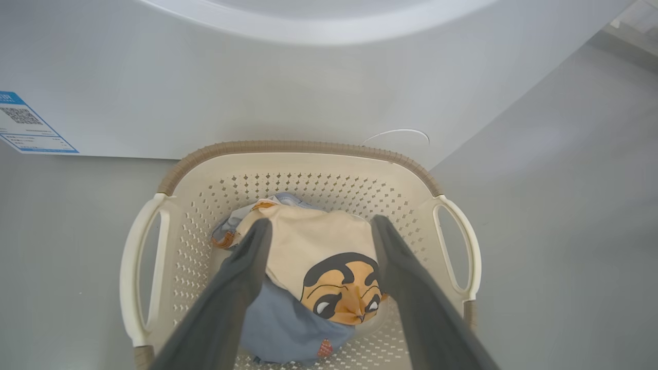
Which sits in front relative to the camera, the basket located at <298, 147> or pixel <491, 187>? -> basket located at <298, 147>
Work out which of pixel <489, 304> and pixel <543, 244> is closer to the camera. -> pixel <489, 304>
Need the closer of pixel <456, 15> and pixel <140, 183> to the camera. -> pixel <456, 15>
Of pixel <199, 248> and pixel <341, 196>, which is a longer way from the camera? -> pixel <341, 196>
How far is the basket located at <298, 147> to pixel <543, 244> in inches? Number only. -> 20.5
